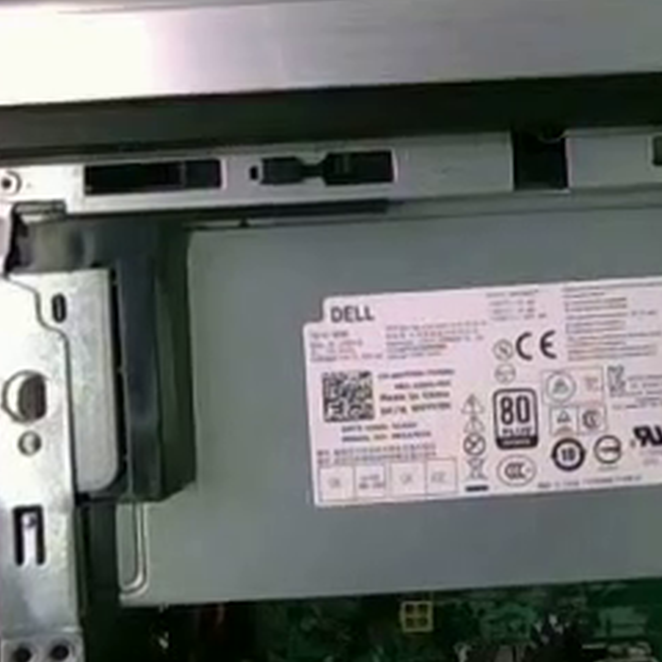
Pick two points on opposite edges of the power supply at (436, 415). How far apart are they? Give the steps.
Physical size ≈ 7.6 cm
Edge pixels: (425, 214), (446, 588)
Size in pixels = √((446 − 425)² + (588 − 214)²) = 375 px
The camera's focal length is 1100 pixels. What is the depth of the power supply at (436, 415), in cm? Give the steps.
Distance from the camera = focal length × physical size / size in pixels = 1100 × 7.6 / 375 = 22.3 cm
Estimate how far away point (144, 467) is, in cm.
21.1
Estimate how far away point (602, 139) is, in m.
0.215
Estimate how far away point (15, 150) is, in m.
0.209
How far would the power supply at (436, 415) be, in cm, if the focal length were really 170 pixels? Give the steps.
Distance from the camera = focal length × physical size / size in pixels = 170 × 7.6 / 375 = 3.4 cm
